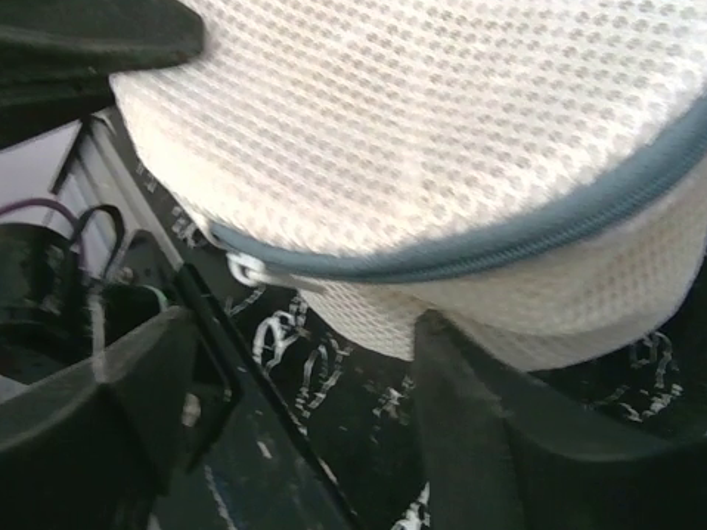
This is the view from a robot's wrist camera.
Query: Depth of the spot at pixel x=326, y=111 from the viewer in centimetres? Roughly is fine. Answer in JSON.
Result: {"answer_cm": 14}
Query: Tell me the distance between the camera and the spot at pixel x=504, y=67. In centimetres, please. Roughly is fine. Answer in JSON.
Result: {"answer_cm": 13}
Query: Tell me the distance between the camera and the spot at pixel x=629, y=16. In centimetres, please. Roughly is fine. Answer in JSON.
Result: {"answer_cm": 13}
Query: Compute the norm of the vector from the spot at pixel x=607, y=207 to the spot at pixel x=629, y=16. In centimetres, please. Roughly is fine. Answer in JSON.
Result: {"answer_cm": 4}
